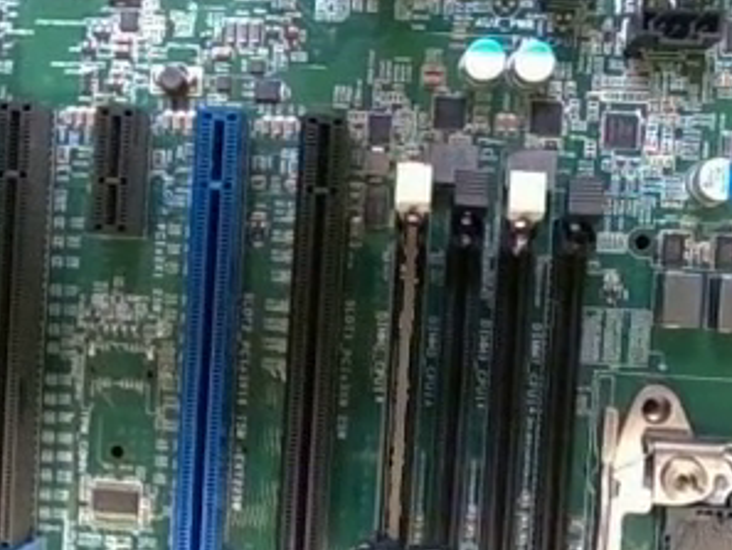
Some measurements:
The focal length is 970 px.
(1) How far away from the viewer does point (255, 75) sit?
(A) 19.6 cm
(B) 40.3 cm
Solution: (A)
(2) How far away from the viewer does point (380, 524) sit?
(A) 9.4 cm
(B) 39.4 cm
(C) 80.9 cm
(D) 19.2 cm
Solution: (D)
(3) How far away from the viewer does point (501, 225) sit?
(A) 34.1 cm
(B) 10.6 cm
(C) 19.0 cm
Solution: (C)
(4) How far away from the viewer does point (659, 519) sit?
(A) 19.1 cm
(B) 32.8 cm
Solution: (A)
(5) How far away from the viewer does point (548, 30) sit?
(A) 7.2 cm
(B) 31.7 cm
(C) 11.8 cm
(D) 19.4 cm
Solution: (D)
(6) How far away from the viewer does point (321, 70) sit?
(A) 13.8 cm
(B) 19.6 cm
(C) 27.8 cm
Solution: (B)
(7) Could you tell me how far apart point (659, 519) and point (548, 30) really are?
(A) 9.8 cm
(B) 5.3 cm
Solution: (A)
